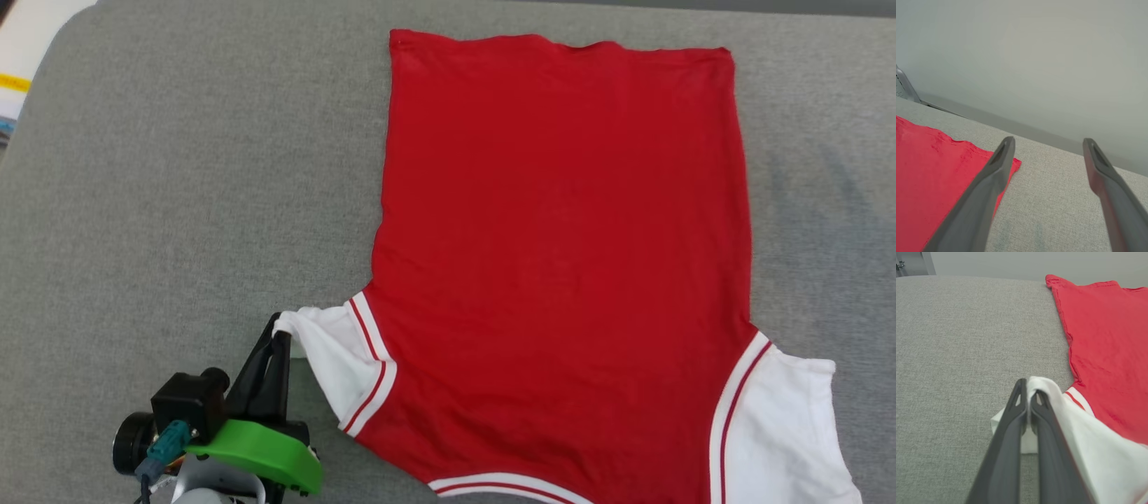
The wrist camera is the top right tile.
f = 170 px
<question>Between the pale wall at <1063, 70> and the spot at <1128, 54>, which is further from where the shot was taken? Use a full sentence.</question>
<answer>From the camera's viewpoint, the farther of the spot at <1128, 54> and the pale wall at <1063, 70> is the pale wall at <1063, 70>.</answer>
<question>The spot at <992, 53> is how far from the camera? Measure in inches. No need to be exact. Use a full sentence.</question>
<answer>From where the picture was taken, the spot at <992, 53> is about 19 inches away.</answer>
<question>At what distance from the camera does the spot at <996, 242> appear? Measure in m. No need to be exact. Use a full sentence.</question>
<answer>The spot at <996, 242> has a depth from the camera of 0.27 metres.</answer>
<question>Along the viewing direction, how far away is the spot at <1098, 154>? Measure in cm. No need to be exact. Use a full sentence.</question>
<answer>Measured from the camera, the spot at <1098, 154> is 9 centimetres away.</answer>
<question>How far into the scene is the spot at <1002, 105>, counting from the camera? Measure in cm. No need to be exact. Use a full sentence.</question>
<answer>The camera sees the spot at <1002, 105> at a depth of 63 centimetres.</answer>
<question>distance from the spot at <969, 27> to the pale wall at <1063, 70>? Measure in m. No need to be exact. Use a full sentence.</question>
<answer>The straight-line distance between the spot at <969, 27> and the pale wall at <1063, 70> is 0.27 metres.</answer>
